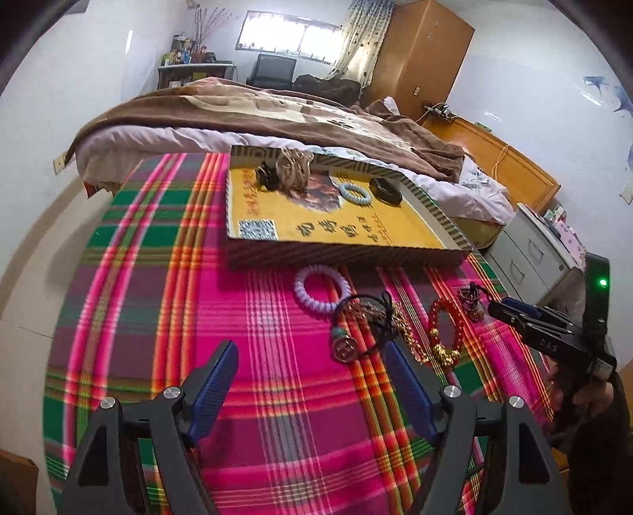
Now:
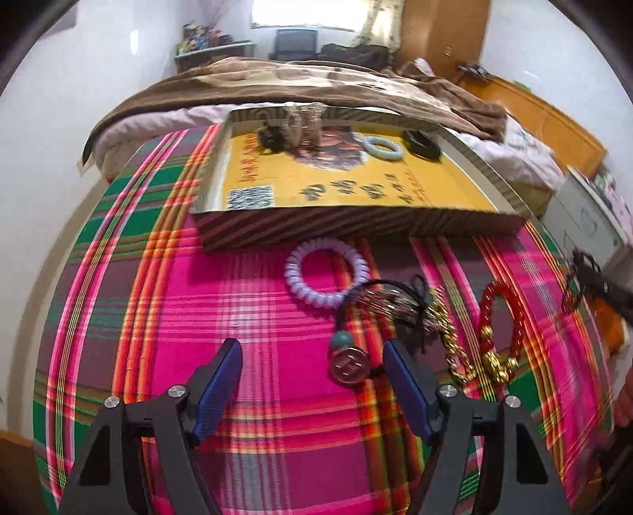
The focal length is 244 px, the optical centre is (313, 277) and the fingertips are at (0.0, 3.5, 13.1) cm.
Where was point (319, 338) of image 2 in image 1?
[321, 333]
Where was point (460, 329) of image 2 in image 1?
[414, 329]
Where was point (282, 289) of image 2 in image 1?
[291, 299]
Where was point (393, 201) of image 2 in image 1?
[364, 240]
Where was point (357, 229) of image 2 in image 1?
[340, 259]
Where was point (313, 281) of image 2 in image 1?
[313, 294]
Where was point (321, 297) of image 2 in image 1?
[322, 305]
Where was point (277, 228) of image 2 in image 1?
[288, 255]
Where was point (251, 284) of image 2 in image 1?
[268, 294]
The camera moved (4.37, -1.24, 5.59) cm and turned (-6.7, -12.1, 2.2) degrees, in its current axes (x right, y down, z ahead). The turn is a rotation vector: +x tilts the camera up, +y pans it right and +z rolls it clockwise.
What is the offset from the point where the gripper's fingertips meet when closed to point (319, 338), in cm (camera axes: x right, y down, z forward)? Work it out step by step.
Same point in image 1: (321, 333)
Lens distortion: small
With the camera's turn undone = (321, 333) rotated by (6.7, 12.1, -2.2) degrees = (375, 303)
Parallax in x = 375 - 319 = 56 px
Pixels from centre = 375 - 313 = 62 px
Depth = (focal length · move right - pixels from centre · move ahead) / parallax = (244 · 4.37 - 62 · 5.59) / 56 = (1066.28 - 346.58) / 56 = 719.7 / 56 = 12.9 cm
Right of the camera = (x - centre x) · depth / focal length = (319 - 313) · 12.9 / 244 = 0.3 cm
Down from the camera = (y - centre y) · depth / focal length = (338 - 277) · 12.9 / 244 = 3.2 cm
Offset = (right, down, depth) - fingertips = (0.3, 3.2, 12.9) - (0.0, 3.5, 13.1) = (0.3, -0.3, -0.2) cm
Between the fingers? yes
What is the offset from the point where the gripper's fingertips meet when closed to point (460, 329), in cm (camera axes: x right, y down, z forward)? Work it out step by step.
Same point in image 1: (414, 329)
Lens distortion: large, but it has little effect on this depth
With the camera's turn undone = (414, 329) rotated by (6.7, 12.1, -2.2) degrees = (480, 299)
Parallax in y = 299 - 329 = -30 px
Pixels from centre = 299 - 277 = 22 px
Depth = (focal length · move down - pixels from centre · move ahead) / parallax = (244 · (-1.24) - 22 · 5.59) / (-30) = (-302.56 - 122.98) / (-30) = -425.54 / (-30) = 14.2 cm
Right of the camera ≈ 10.0 cm
Down from the camera ≈ 3.5 cm
Offset = (right, down, depth) - fingertips = (10.0, 3.5, 14.2) - (0.0, 3.5, 13.1) = (10.0, 0.0, 1.1) cm
Between the fingers? no
